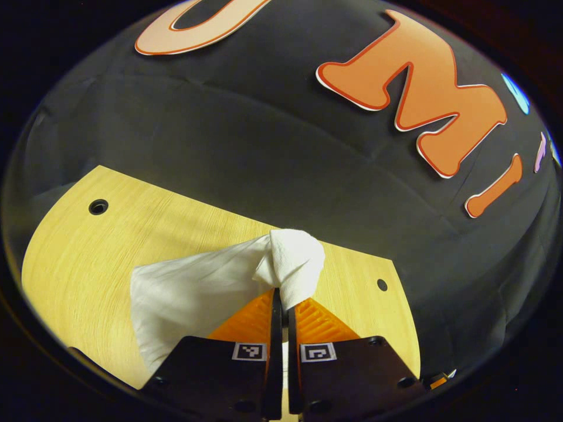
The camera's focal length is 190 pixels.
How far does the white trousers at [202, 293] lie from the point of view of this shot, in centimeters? about 25.7 centimeters
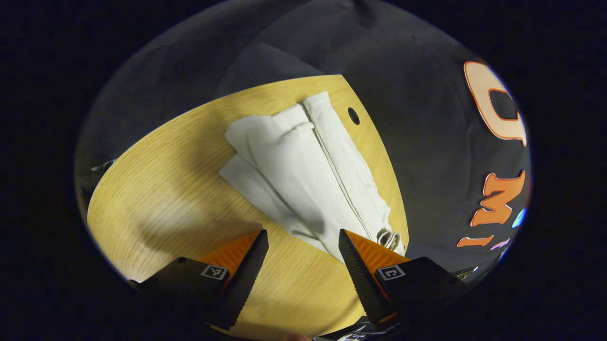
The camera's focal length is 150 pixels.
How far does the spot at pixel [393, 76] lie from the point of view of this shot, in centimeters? about 29.2 centimeters
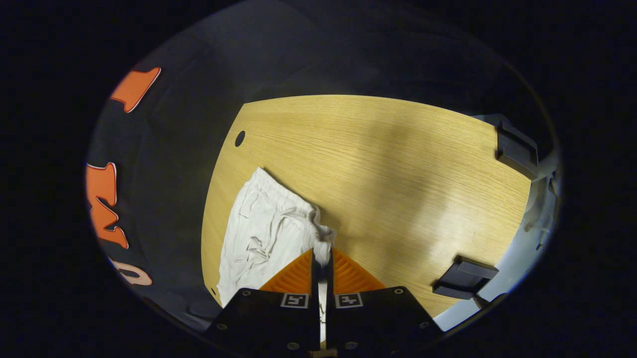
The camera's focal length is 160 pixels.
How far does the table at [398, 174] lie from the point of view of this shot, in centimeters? about 16.8 centimeters
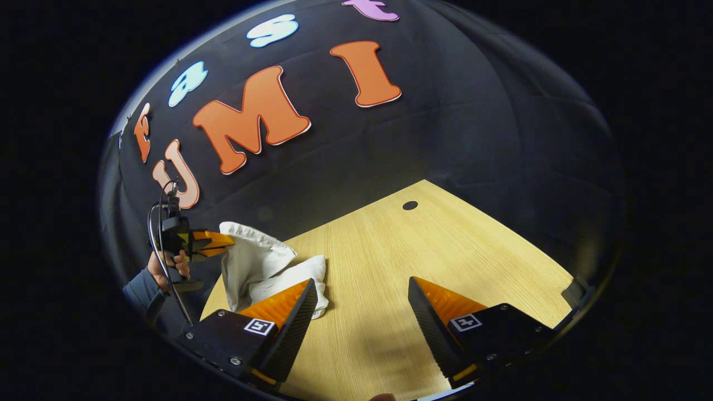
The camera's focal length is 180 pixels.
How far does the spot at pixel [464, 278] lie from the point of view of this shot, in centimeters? about 27.7 centimeters
